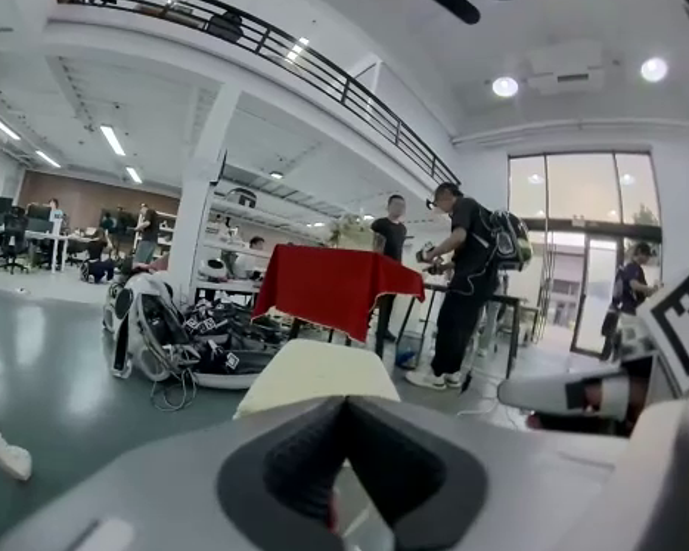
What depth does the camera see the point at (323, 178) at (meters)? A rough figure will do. Roughly 3.79 meters.
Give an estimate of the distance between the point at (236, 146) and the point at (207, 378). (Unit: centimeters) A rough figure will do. Straight line: 371 centimeters.
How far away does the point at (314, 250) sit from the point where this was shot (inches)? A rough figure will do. That's 43 inches.
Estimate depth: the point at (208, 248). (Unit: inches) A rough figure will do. Close to 86 inches.
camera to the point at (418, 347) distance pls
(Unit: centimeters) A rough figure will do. I'd say 165 centimeters.
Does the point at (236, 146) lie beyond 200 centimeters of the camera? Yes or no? Yes
